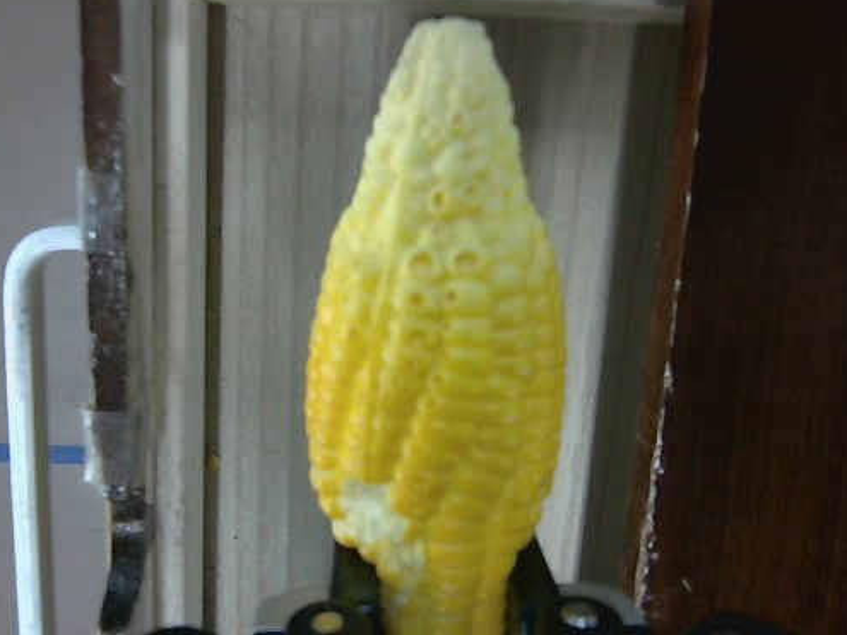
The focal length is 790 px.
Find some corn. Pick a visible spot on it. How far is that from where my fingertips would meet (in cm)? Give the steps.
Where the fingertips would meet: pixel (428, 553), depth ≈ 16.0 cm
Corn: pixel (437, 341), depth ≈ 11.6 cm
Ahead = object depth - fingertip depth = 11.6 - 16.0 = -4.4 cm
Right of the fingertips ≈ -0.2 cm
Down from the fingertips ≈ -4.7 cm
Straight-line distance = √(ahead² + right² + down²) = √((-4.4)² + (-0.2)² + (-4.7)²) = 6.4 cm
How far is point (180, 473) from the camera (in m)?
0.234
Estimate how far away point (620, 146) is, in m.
0.250
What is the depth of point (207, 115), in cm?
24.1
